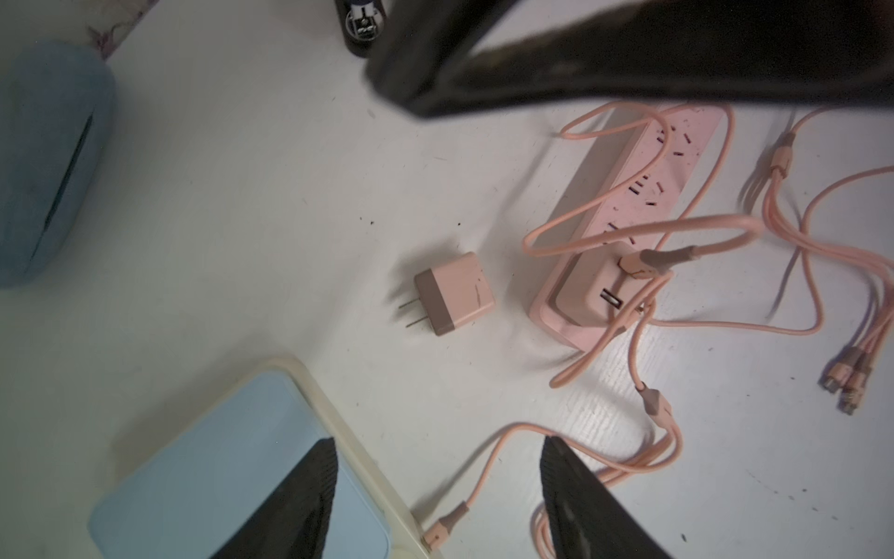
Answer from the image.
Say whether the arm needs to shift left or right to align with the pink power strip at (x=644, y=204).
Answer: right
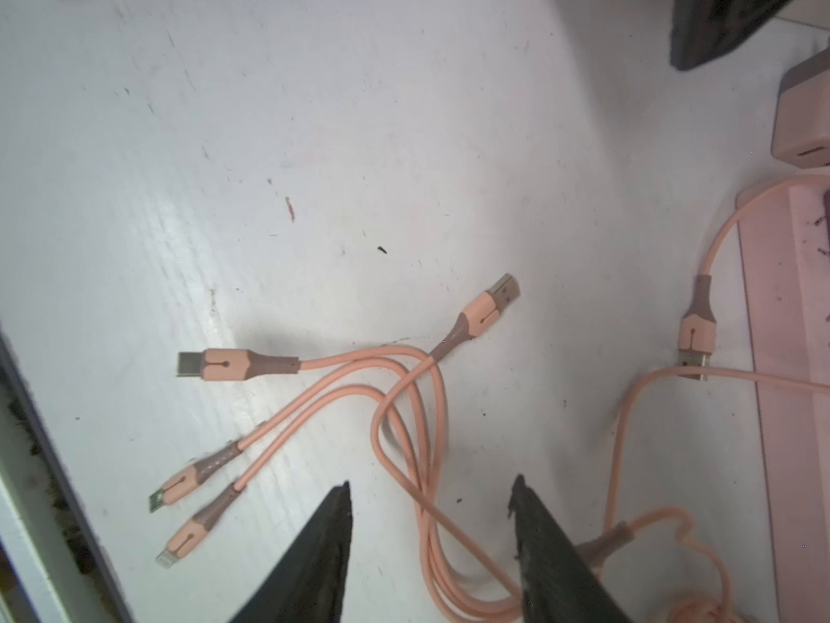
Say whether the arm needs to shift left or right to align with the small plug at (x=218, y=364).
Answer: left
